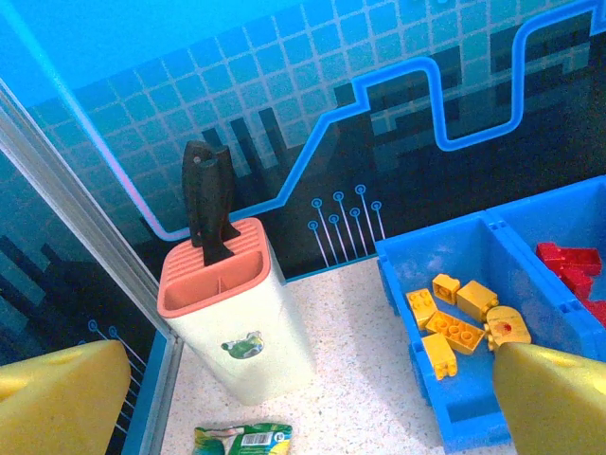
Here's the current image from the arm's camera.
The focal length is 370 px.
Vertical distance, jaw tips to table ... 0.363 m
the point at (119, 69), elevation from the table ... 0.408 m
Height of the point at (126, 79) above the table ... 0.395 m
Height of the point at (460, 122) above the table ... 0.182 m
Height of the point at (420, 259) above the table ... 0.071 m
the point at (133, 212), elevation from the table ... 0.217 m
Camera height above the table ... 0.441 m
